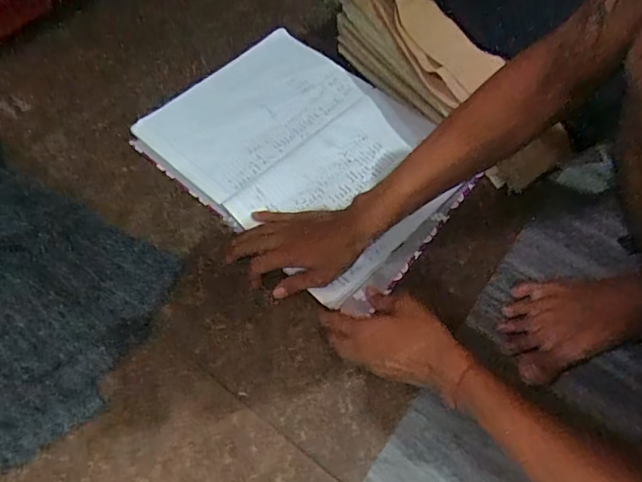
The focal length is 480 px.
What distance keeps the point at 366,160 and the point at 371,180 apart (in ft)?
0.10

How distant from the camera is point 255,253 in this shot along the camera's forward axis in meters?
0.56

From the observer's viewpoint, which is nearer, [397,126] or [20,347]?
[20,347]

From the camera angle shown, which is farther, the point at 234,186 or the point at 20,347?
the point at 234,186

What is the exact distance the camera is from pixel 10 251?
53.6 cm

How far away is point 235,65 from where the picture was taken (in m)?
0.76

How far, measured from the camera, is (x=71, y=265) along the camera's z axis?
54.7 centimetres

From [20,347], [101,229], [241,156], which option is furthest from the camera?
[241,156]

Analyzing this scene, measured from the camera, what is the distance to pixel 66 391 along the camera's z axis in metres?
0.50

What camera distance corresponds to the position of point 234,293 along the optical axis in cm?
55.5

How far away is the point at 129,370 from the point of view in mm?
519

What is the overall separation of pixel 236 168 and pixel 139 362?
0.908 ft

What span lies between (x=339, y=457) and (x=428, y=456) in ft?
0.29

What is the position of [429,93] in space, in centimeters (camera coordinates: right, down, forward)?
(13.5, -18.4, 59.7)

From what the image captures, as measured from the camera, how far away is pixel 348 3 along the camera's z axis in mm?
691

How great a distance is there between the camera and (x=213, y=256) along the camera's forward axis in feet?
1.94

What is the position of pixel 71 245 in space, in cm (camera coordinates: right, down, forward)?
(-29.1, 0.6, 56.0)

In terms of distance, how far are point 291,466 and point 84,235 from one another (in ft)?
1.17

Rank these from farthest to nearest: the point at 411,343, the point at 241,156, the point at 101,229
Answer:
the point at 241,156
the point at 101,229
the point at 411,343

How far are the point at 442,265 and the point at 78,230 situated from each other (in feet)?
1.47

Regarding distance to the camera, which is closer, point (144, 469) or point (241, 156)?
point (144, 469)

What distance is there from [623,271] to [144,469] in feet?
1.81

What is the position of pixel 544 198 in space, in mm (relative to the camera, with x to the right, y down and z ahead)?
(285, -54, 612)
